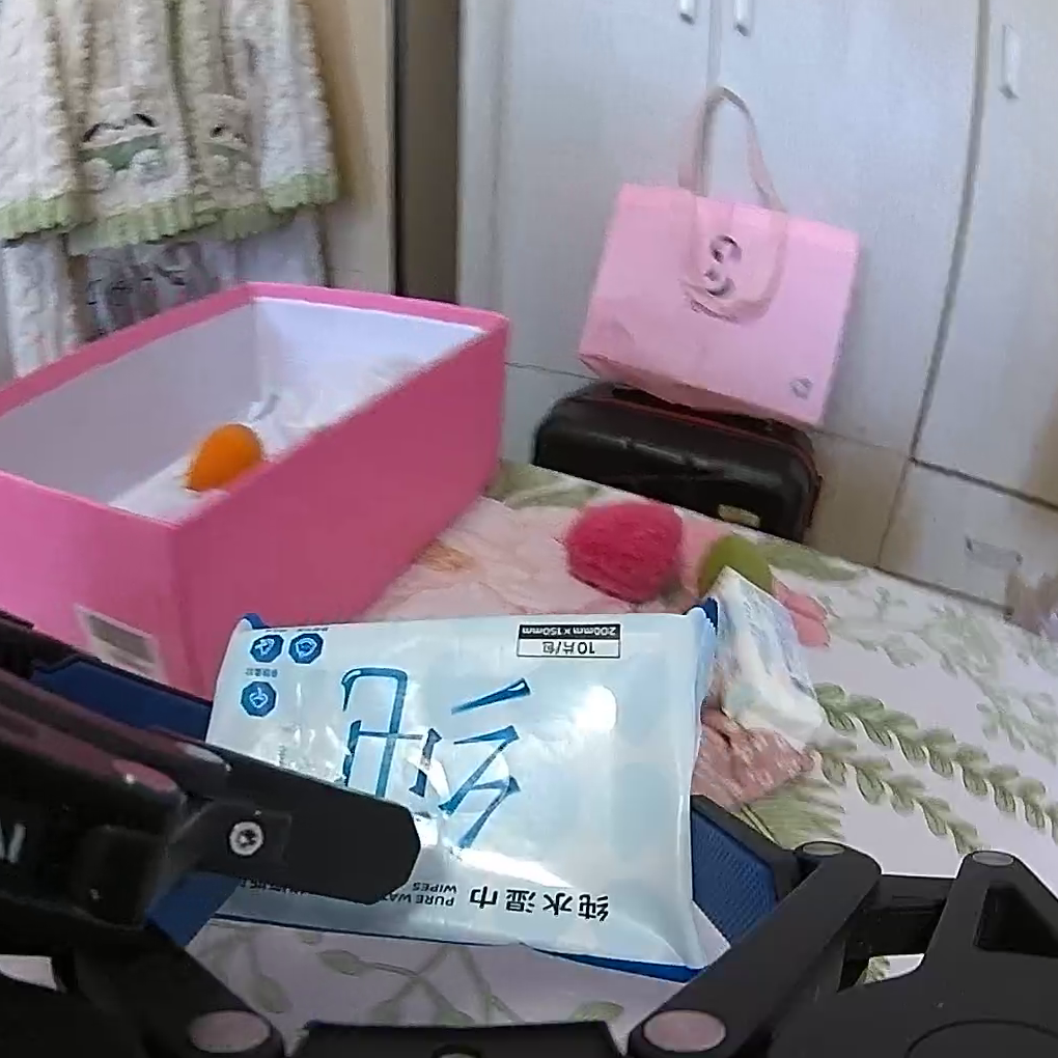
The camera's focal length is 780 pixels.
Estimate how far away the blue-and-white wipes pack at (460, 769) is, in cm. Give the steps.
Physical span: about 6.4 cm
Endpoints: (459, 941), (462, 619)
Span in the image = sqrt((462 - 459)^2 + (941 - 619)^2) = 322 px
Distance = focal length * physical span / span in the image = 780 * 6.4 / 322 = 15.5 cm
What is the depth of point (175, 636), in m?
0.268
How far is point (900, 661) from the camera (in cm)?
36.6
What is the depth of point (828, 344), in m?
0.783
